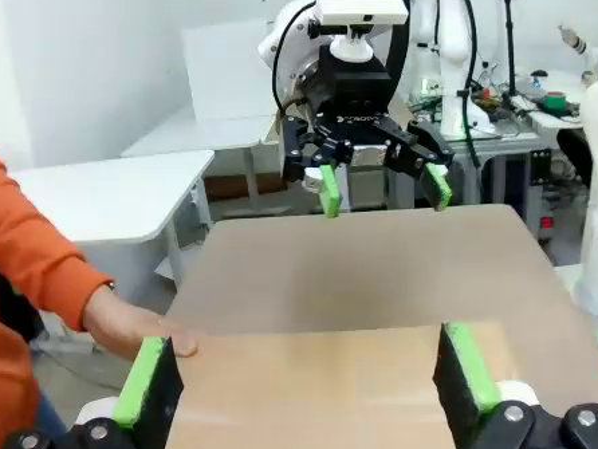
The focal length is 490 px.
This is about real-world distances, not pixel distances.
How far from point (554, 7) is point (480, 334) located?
286.7cm

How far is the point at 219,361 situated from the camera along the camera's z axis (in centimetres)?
44.0

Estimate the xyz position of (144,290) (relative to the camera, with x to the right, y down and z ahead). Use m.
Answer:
(-0.729, 0.318, 2.211)

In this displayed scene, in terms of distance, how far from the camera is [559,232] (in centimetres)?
206.9

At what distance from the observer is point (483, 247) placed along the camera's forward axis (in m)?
0.767

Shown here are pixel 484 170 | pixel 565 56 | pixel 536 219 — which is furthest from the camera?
pixel 565 56

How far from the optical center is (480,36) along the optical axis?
258.3 cm

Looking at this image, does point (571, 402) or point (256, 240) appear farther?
point (256, 240)

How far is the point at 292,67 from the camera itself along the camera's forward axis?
45.6 cm

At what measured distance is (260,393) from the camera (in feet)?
1.315

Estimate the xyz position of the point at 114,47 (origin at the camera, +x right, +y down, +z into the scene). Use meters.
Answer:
(-0.888, -0.851, 2.124)

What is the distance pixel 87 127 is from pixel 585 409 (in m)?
2.155

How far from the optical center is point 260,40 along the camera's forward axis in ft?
6.013

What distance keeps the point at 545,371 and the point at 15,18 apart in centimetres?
188.3

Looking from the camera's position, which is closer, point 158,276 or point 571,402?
point 571,402

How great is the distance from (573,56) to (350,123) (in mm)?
2948

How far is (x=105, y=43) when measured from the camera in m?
2.037

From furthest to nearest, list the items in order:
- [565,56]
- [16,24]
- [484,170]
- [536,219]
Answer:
[565,56]
[484,170]
[536,219]
[16,24]

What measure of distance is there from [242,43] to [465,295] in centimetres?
152.1

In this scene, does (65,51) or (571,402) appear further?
(65,51)

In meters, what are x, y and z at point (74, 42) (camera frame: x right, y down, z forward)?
(-0.952, -0.770, 1.812)

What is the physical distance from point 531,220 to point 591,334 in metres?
1.336

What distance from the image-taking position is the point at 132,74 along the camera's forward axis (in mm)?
2288
